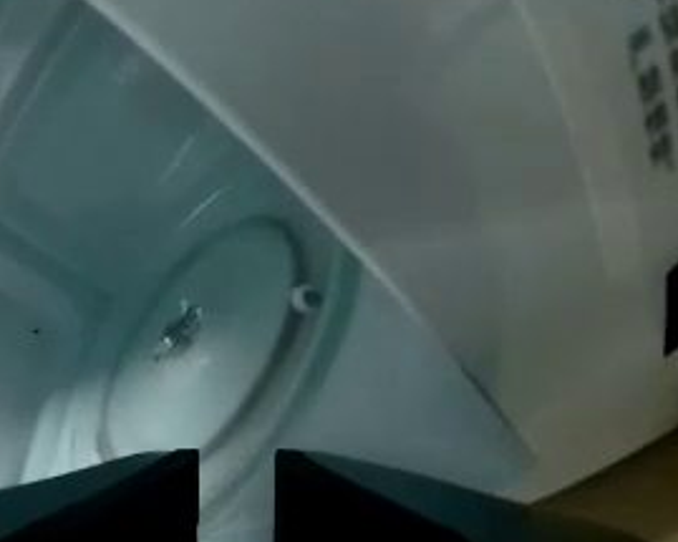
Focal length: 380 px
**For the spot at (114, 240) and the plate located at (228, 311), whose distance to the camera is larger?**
For the spot at (114, 240) versus the plate located at (228, 311), the deeper object is the spot at (114, 240).

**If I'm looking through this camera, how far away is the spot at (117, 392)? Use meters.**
Looking through the camera, the spot at (117, 392) is about 0.217 meters away.

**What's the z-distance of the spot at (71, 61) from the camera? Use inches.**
In camera coordinates, the spot at (71, 61) has a depth of 7.8 inches.

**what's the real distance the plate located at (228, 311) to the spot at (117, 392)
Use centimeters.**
Taking depth into account, the plate located at (228, 311) and the spot at (117, 392) are 10.7 centimeters apart.

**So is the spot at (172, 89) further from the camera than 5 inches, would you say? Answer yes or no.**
Yes.

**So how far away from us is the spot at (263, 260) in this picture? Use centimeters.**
In this image, the depth of the spot at (263, 260) is roughly 20.1 centimeters.

